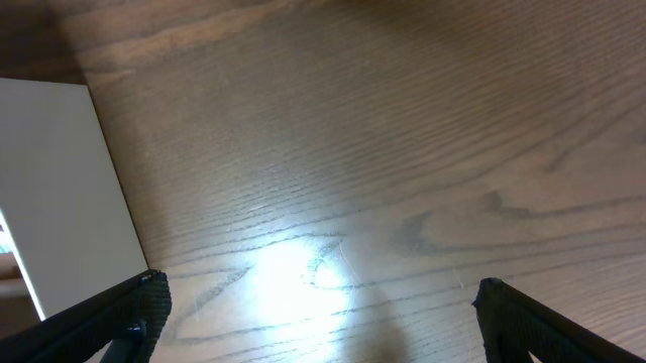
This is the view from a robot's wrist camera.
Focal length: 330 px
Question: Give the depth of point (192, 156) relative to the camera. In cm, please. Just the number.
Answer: 26.4

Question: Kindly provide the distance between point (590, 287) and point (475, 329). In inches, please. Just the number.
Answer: 4.2

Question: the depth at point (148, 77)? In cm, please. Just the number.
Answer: 25.0

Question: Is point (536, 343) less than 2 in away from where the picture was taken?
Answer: no

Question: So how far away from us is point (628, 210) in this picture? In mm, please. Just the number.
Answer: 271

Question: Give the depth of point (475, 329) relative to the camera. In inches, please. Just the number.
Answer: 11.7

